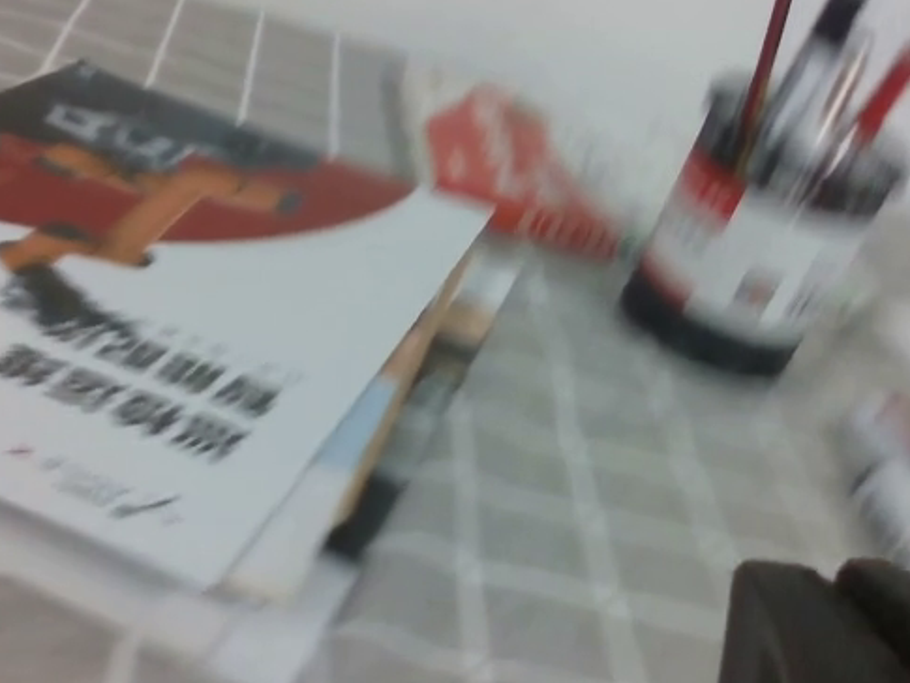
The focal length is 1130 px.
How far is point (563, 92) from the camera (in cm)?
74.6
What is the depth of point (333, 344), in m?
0.387
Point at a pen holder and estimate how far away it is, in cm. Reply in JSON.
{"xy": [747, 250], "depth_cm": 46.4}
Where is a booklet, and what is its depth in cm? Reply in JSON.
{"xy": [102, 304], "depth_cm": 37.1}
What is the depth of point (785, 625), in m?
0.093
